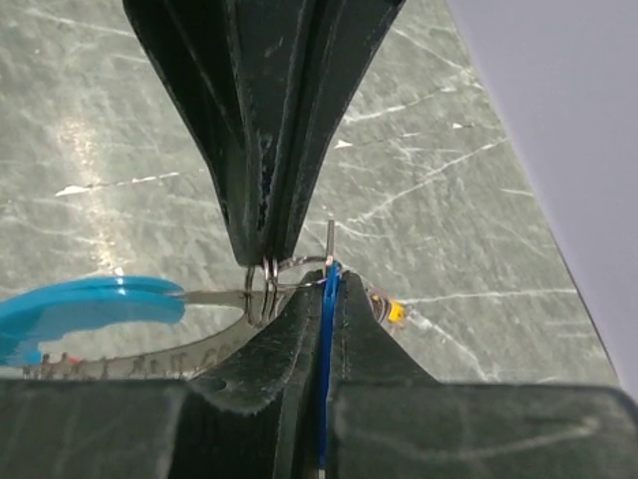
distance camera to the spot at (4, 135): 19 in
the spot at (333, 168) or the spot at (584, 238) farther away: the spot at (584, 238)
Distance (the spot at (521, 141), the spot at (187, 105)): 29 in
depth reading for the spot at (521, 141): 31 in
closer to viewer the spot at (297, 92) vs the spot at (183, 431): the spot at (183, 431)
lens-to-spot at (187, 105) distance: 6 in
